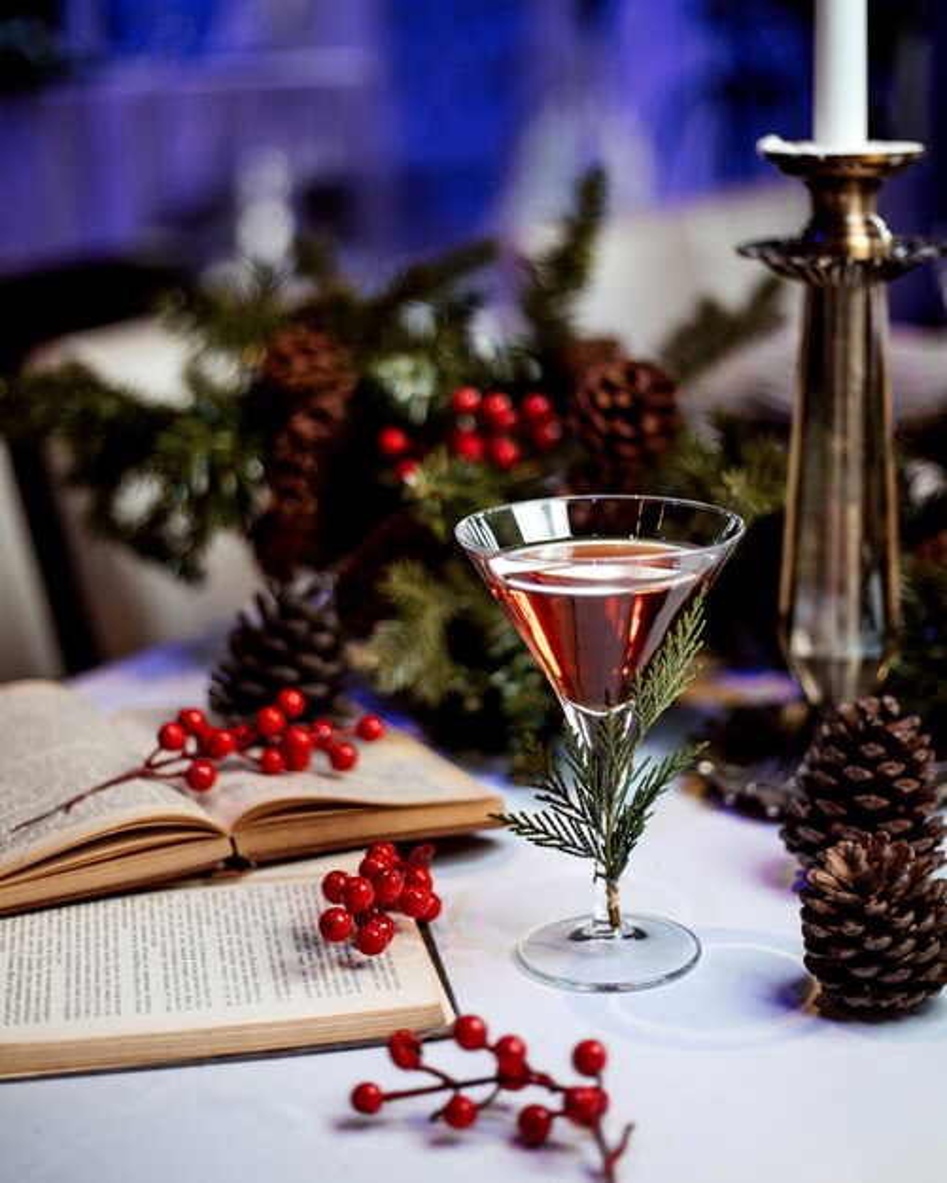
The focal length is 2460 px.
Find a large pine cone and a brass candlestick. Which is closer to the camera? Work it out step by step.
Large pine cone: at (299, 443), depth ≈ 114.5 cm
Brass candlestick: at (830, 460), depth ≈ 97.1 cm
Depths: 97.1 < 114.5
Answer: brass candlestick
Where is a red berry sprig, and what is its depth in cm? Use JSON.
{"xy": [241, 743], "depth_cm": 99.1}
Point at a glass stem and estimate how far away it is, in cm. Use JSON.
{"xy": [607, 817], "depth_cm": 85.1}
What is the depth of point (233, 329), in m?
1.232
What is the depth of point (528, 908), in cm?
91.0
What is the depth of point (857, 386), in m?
0.969
